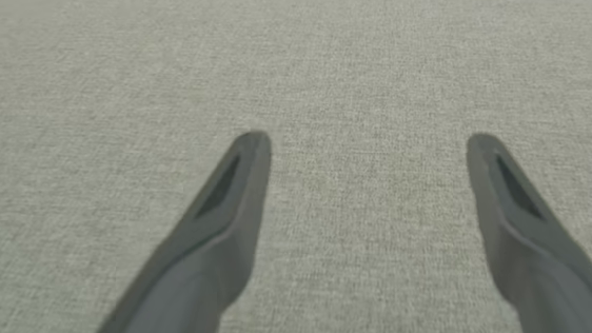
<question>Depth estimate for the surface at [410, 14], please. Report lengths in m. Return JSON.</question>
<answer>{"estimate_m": 0.318}</answer>
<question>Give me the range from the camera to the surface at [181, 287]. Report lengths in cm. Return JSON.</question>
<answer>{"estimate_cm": 7.5}</answer>
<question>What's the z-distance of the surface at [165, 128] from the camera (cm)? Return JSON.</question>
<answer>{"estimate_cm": 24.7}</answer>
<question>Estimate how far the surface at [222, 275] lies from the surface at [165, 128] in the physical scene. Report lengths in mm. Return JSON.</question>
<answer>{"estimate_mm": 174}</answer>
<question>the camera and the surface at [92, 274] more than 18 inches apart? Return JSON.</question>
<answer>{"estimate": false}</answer>
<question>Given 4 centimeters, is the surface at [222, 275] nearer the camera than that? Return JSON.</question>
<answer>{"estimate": false}</answer>
